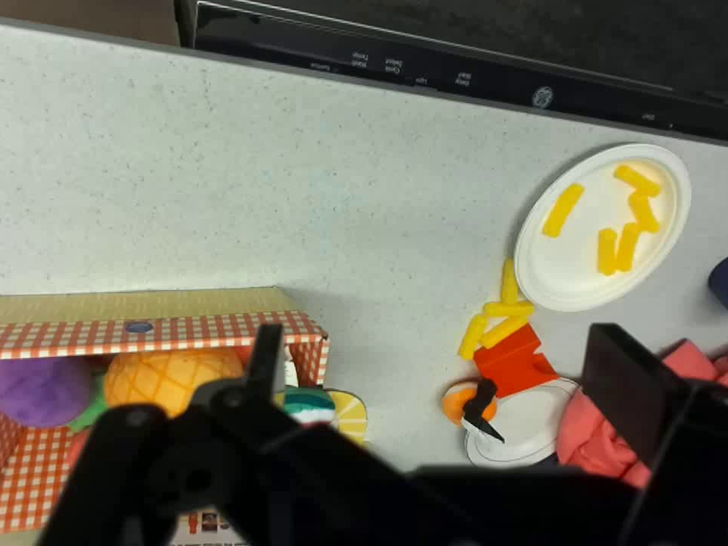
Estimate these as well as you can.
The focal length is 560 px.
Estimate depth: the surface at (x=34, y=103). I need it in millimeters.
It's about 349 millimeters away.
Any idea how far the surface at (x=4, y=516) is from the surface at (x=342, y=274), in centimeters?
Looks like 33.2 centimeters.
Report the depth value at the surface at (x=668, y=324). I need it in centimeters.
Its depth is about 67.6 centimeters.
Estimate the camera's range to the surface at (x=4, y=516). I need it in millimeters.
Its depth is about 413 millimeters.
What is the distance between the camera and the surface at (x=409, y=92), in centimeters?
Roughly 42.8 centimeters from the viewpoint.
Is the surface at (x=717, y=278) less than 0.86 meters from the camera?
yes
